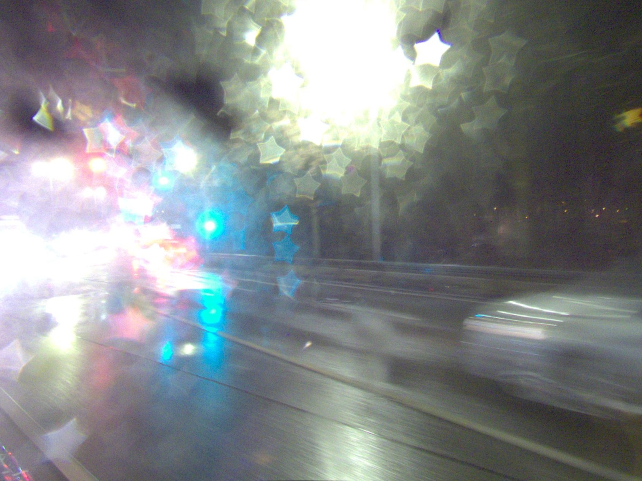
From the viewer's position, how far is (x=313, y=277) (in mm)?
15638

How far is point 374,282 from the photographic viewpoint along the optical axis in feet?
43.7

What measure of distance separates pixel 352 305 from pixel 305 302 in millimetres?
1263

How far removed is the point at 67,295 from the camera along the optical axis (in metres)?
11.8

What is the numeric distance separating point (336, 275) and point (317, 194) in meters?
7.70

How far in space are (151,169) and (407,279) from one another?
1899 cm

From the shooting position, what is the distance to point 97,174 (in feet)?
75.9

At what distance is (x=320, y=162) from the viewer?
66.1ft

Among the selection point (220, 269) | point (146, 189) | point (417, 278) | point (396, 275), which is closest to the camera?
point (417, 278)

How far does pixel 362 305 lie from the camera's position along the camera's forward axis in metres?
9.37

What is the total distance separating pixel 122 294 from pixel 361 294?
7.21 metres

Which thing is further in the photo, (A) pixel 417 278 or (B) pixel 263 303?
(A) pixel 417 278

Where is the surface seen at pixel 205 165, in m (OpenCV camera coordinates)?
(-7.63, -4.82, 26.20)

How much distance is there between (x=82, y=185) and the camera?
12192mm

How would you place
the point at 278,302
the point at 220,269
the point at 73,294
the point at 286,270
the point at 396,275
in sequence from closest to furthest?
the point at 278,302
the point at 73,294
the point at 396,275
the point at 286,270
the point at 220,269

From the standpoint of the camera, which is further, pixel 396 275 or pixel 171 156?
pixel 171 156

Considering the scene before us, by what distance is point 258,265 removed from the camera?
66.0ft

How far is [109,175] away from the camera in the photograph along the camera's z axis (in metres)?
23.6

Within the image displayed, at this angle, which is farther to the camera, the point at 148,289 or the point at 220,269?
the point at 220,269

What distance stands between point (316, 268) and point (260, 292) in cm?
453

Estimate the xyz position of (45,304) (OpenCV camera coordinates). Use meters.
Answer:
(-7.26, 1.64, 10.29)

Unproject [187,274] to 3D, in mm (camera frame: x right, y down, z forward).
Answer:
(-8371, 2106, 24814)

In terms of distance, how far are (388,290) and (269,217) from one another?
3494cm
